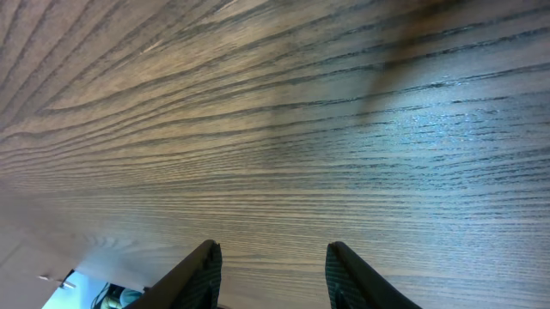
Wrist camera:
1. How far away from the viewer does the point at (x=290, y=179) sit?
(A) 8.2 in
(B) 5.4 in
B
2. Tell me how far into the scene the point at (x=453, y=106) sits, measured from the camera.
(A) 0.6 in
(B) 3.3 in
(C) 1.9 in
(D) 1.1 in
B
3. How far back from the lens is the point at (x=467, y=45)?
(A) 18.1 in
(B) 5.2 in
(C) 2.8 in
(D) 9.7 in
C
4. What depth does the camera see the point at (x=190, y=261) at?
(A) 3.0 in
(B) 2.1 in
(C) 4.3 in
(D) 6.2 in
A
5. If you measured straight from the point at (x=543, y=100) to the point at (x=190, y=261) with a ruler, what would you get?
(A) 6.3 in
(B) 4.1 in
B
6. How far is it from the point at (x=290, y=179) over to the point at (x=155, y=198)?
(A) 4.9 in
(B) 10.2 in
A
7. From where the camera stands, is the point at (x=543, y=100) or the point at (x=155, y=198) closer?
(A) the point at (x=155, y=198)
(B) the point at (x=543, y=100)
B
